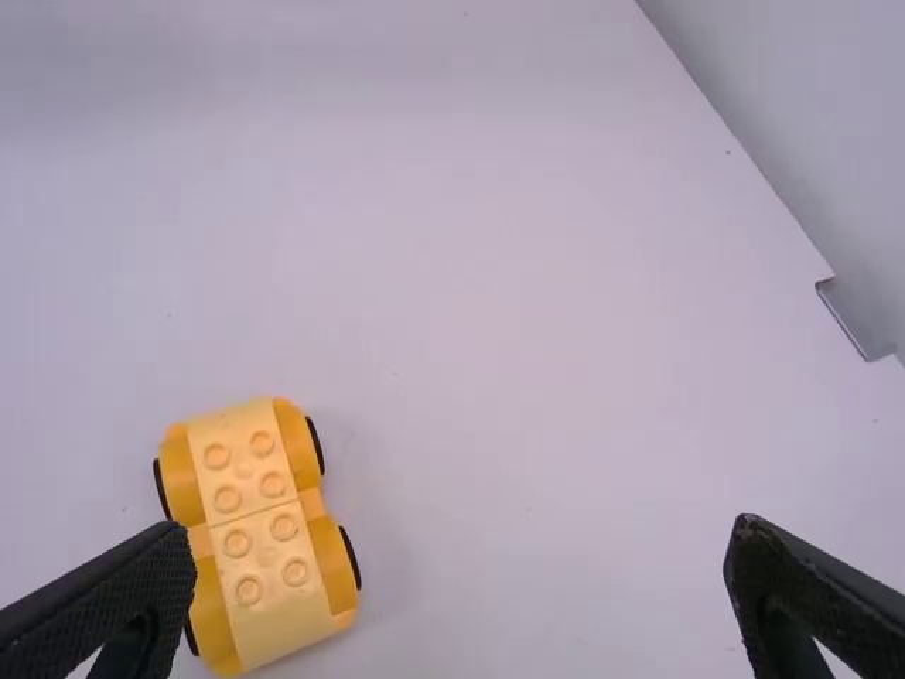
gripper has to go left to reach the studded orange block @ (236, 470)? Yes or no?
yes
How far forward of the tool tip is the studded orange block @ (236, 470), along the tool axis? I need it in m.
0.088 m
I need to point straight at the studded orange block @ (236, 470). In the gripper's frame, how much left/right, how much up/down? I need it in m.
left 0.079 m / down 0.054 m
